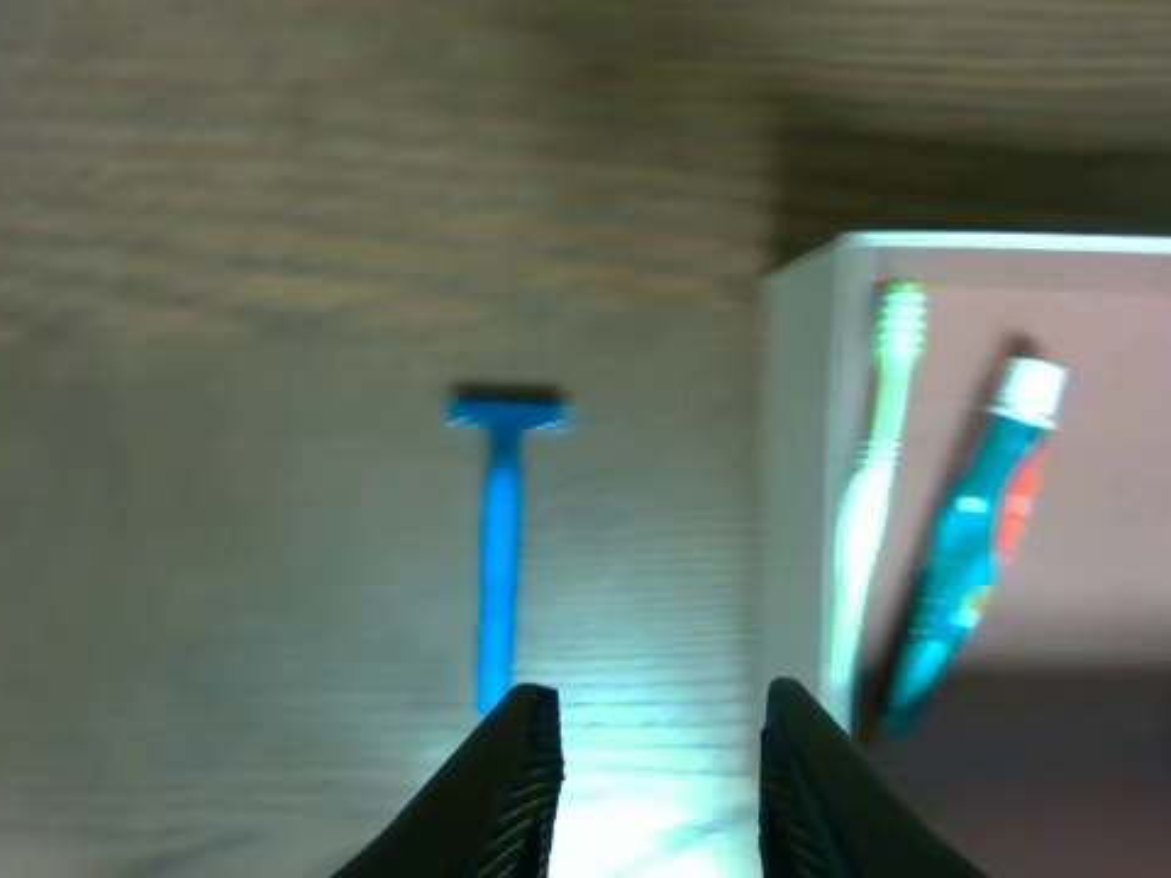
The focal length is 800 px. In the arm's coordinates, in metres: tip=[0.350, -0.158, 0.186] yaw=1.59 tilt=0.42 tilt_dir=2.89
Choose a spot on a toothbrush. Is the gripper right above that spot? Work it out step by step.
Toothbrush: at (903, 308)
Going straight down, the gripper lands at: (575, 506)
Offset right in the picture ≈ 0.112 m
Offset up in the picture ≈ 0.071 m
Picture right, in the arm's axes = (cos(yaw), sin(yaw)) = (cos(1.59), sin(1.59)) = (-0.019, 1.000)
Picture up, in the arm's axes = (-sin(yaw), cos(yaw)) = (-1.000, -0.019)
Move = offset right * picture right + offset up * picture up = 0.112 * (-0.019, 1.000) + 0.071 * (-1.000, -0.019) = (-0.073, 0.111) m
Goal = tip + move = (0.350, -0.158) + (-0.073, 0.111) = (0.277, -0.047) m
Distance to move = sqrt((-0.073)^2 + 0.111^2) = 0.133 m
Lined up (within 0.02 m)? 0.133 >= 0.02, so no
